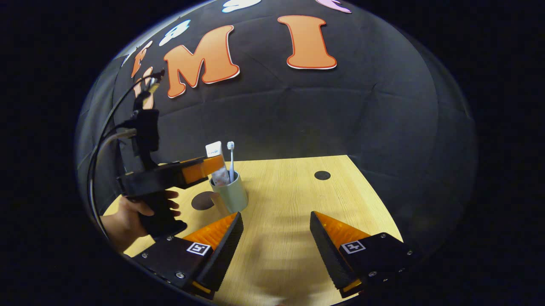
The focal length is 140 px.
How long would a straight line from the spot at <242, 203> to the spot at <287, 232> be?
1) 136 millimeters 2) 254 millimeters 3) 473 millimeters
1)
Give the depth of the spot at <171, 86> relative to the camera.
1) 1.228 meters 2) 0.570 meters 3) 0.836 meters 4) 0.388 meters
4)
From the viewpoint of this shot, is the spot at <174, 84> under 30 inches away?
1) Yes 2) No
1)
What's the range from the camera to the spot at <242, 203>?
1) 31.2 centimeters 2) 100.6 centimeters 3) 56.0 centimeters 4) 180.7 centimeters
1)
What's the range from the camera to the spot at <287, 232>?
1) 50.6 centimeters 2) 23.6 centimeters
2)
